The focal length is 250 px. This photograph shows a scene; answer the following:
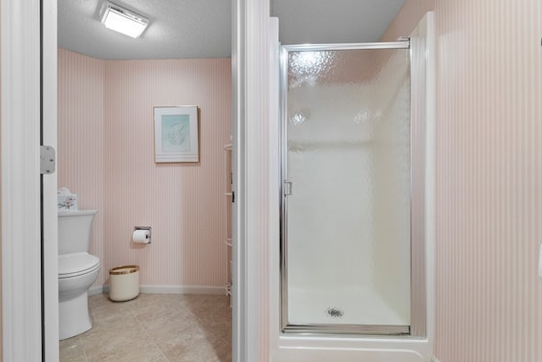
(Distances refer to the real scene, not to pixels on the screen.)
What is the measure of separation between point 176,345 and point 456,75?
7.31 feet

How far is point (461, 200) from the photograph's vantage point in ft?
3.89

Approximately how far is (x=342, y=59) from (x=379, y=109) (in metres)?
0.40

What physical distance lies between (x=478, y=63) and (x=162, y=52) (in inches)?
94.1

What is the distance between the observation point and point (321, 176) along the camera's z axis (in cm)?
165

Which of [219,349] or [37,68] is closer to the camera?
[37,68]

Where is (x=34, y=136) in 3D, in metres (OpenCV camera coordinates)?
(-0.70, -0.13, 0.72)

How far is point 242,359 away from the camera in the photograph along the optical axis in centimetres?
118

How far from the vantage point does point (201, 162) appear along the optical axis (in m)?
2.43

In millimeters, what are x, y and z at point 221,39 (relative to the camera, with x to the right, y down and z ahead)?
(-430, -1211, 2153)

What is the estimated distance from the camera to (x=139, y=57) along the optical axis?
243 cm

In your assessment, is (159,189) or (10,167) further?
(159,189)

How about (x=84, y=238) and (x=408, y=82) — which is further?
(x=84, y=238)

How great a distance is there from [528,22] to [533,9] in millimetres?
38

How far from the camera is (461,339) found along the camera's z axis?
115 centimetres

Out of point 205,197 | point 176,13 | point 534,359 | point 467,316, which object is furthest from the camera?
point 205,197

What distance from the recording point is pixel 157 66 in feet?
8.05

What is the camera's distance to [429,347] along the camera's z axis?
1348mm

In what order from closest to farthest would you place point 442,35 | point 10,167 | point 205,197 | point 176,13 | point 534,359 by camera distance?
point 10,167, point 534,359, point 442,35, point 176,13, point 205,197

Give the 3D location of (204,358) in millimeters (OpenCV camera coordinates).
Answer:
(-400, 1060, 1422)

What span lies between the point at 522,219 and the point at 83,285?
2.45 metres

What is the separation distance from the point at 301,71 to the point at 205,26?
97 cm

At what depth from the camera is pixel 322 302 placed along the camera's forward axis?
161 cm
